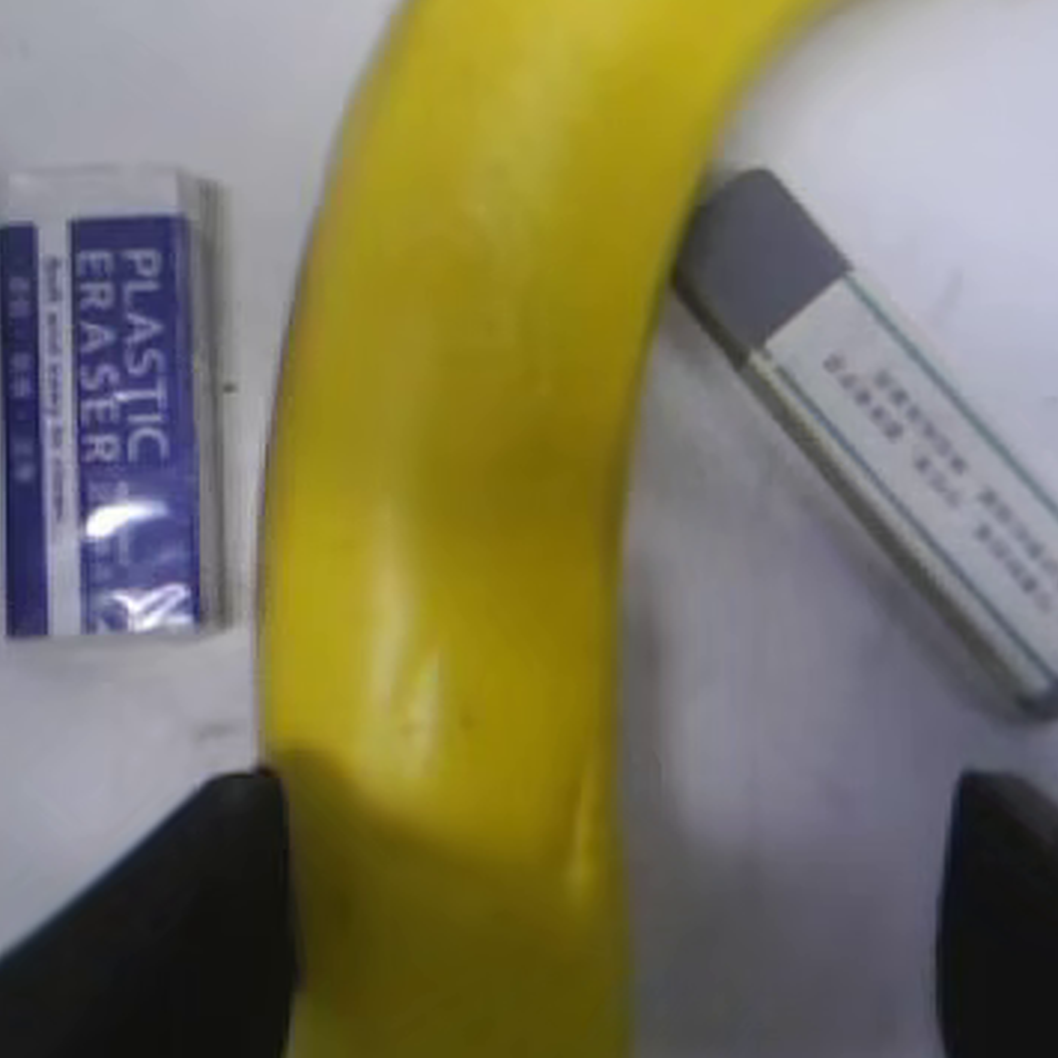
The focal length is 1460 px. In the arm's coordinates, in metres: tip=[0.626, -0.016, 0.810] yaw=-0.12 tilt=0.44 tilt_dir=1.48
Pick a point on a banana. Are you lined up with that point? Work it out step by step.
Banana: pixel (531, 129)
Spot straight below the gripper: (610, 851)
Offset right in the image ≈ -0.008 m
Offset up in the image ≈ 0.064 m
Image right, in the arm's axes = (cos(yaw), sin(yaw)) = (cos(-0.12), sin(-0.12)) = (0.993, -0.120)
Image up, in the arm's axes = (-sin(yaw), cos(yaw)) = (0.120, 0.993)
Move = offset right × image right + offset up × image up = -0.008 × (0.993, -0.120) + 0.064 × (0.120, 0.993) = (0.000, 0.065) m
Goal = tip + move = (0.626, -0.016) + (0.000, 0.065) = (0.626, 0.049) m
Distance to move = √(0.000² + 0.065²) = 0.065 m
Lined up (within 0.02 m)? 0.065 ≥ 0.02, so no
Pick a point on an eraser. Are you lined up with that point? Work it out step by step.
Eraser: pixel (114, 523)
Spot straight below the gripper: (610, 851)
Offset right in the image ≈ -0.051 m
Offset up in the image ≈ 0.029 m
Image right, in the arm's axes = (cos(yaw), sin(yaw)) = (cos(-0.12), sin(-0.12)) = (0.993, -0.120)
Image up, in the arm's axes = (-sin(yaw), cos(yaw)) = (0.120, 0.993)
Move = offset right × image right + offset up × image up = -0.051 × (0.993, -0.120) + 0.029 × (0.120, 0.993) = (-0.047, 0.035) m
Goal = tip + move = (0.626, -0.016) + (-0.047, 0.035) = (0.579, 0.019) m
Distance to move = √((-0.047)² + 0.035²) = 0.059 m
Lined up (within 0.02 m)? 0.059 ≥ 0.02, so no
